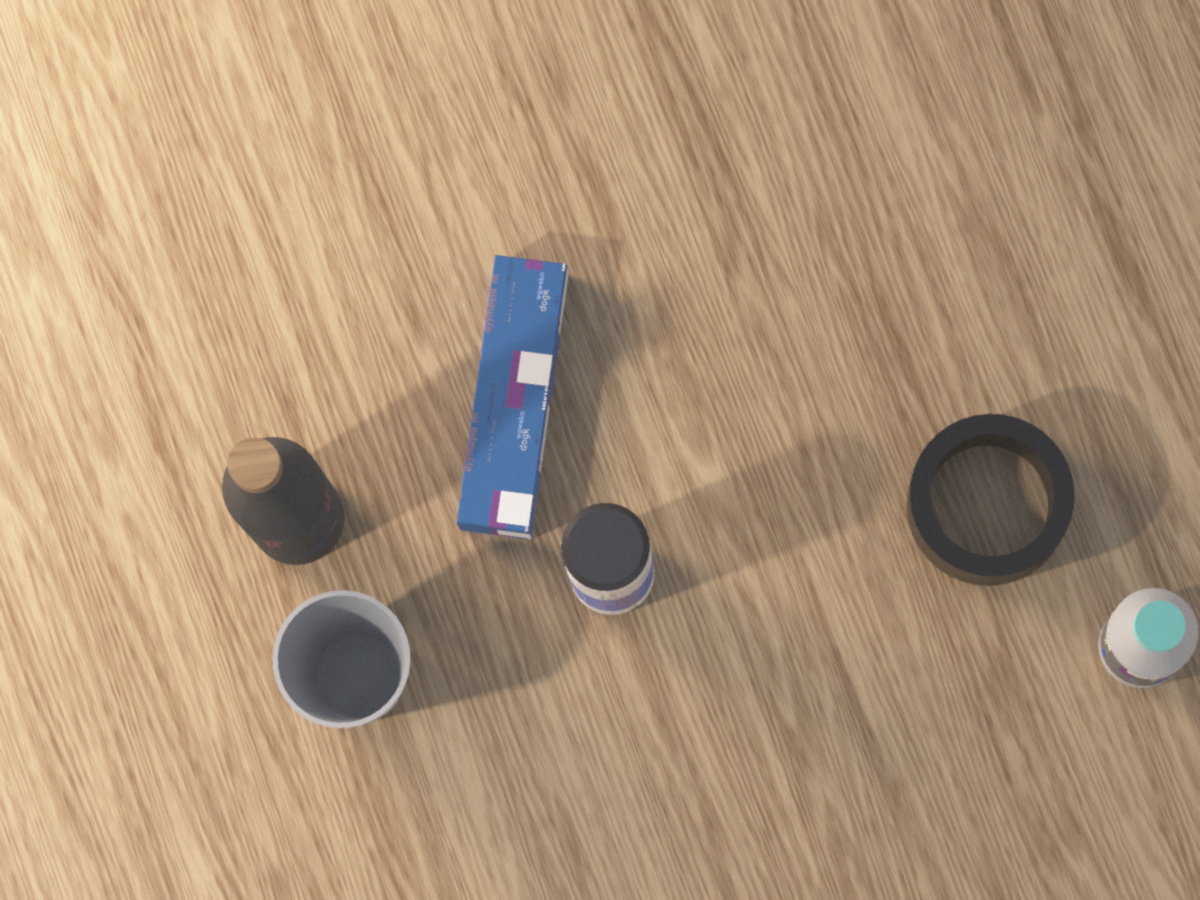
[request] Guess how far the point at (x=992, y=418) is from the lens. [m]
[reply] 2.48 m
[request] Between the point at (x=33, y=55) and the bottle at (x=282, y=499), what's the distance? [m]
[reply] 0.40 m
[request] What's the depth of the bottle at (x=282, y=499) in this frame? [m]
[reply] 2.36 m
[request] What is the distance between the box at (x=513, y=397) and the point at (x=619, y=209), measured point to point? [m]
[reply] 0.15 m
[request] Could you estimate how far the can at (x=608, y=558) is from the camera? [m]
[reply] 2.39 m
